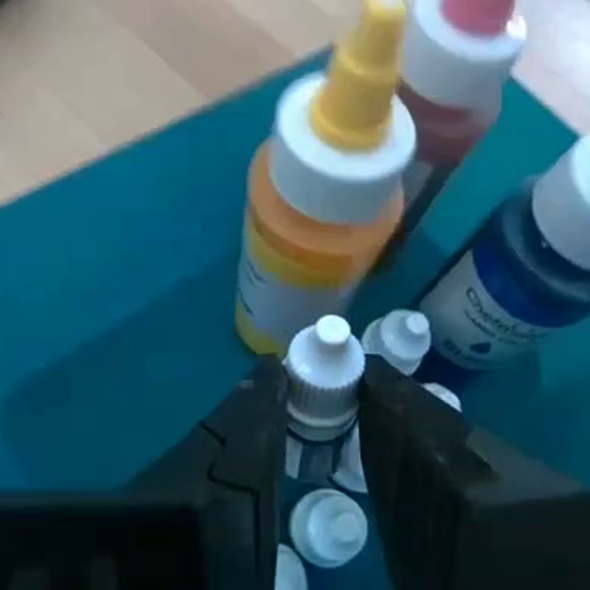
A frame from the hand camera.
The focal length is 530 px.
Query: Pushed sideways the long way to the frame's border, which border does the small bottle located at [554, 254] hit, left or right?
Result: Left
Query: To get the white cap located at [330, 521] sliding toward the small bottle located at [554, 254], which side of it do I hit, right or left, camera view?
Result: Left
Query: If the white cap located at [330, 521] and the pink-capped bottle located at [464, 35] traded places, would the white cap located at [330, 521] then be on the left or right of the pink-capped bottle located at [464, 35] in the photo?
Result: Right
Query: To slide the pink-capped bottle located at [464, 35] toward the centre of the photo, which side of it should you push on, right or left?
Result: Right
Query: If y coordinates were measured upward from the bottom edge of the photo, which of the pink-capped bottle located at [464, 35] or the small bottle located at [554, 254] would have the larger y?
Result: The pink-capped bottle
